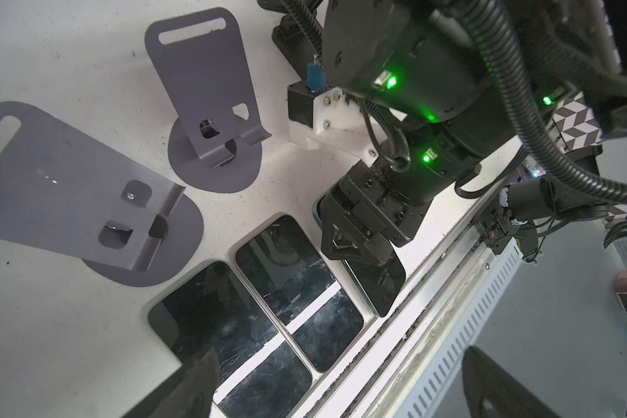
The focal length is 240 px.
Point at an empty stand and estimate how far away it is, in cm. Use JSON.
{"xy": [207, 103], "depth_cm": 17.7}
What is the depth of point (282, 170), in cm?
27.8
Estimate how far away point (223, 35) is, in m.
0.159
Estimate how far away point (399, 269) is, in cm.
31.6
